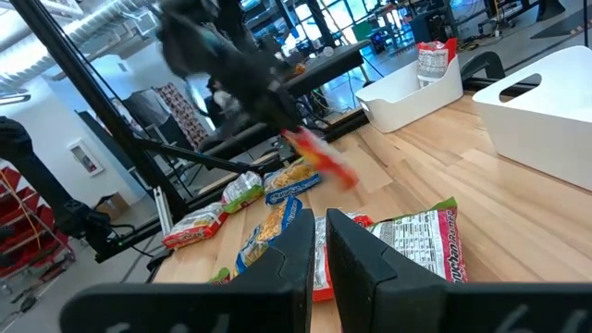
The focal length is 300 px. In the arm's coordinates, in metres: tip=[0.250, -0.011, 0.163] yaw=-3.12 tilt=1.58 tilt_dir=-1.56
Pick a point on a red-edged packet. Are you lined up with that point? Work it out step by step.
Red-edged packet: pixel (321, 285)
Going straight down, the gripper lands: below the image
Offset right in the image ≈ -0.052 m
Offset up in the image ≈ 0.134 m
Image right, in the arm's axes = (cos(yaw), sin(yaw)) = (cos(-3.12), sin(-3.12)) = (-1.000, -0.022)
Image up, in the arm's axes = (-sin(yaw), cos(yaw)) = (0.022, -1.000)
Move = offset right × image right + offset up × image up = -0.052 × (-1.000, -0.022) + 0.134 × (0.022, -1.000) = (0.055, -0.133) m
New position = tip + move = (0.250, -0.011) + (0.055, -0.133) = (0.305, -0.144) m
Length of the move = √(0.055² + (-0.133)²) = 0.144 m
Lined up (within 0.02 m)? 0.144 ≥ 0.02, so no
